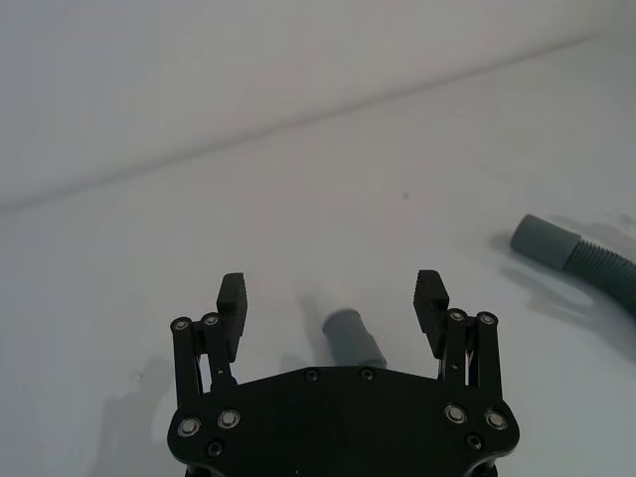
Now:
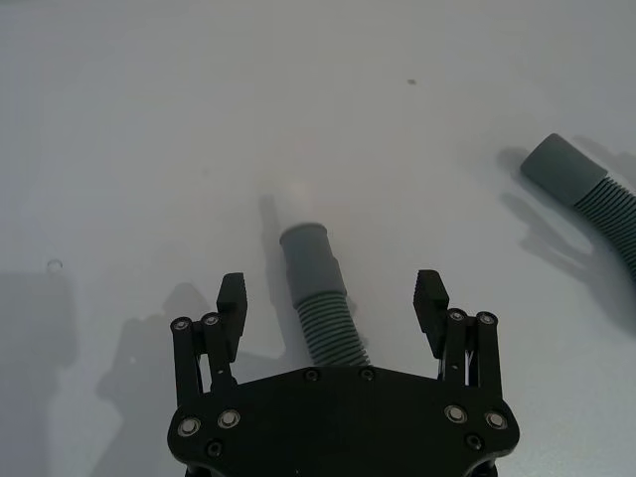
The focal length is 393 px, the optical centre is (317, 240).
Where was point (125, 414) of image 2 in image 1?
out of view
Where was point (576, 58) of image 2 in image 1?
[532, 161]
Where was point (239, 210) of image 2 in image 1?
[286, 309]
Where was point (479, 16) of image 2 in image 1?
[448, 145]
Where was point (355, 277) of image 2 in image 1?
[390, 350]
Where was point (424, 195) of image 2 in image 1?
hidden
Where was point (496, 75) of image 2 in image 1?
[472, 182]
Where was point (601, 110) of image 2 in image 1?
[564, 193]
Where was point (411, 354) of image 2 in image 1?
hidden
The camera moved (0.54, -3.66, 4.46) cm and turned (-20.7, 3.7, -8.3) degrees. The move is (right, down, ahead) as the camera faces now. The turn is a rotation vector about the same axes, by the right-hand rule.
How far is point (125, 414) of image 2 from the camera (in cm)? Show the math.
In image 1: out of view, so can't triangulate
Depth ≈ 17.5 cm
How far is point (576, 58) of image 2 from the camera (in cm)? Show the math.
In image 1: (532, 161)
Lens distortion: small
With the camera's turn undone = (532, 161) rotated by (20.7, -3.7, 8.3) degrees = (547, 37)
Shift in x = 547 - 576 = -29 px
Pixels from centre = 547 - 317 = 230 px
Depth = (focal length * move right - pixels from centre * move ahead) / shift = (393 * 0.54 - 230 * 4.46) / (-29) = (212.22 - 1025.8) / (-29) = -813.58 / (-29) = 28.1 cm
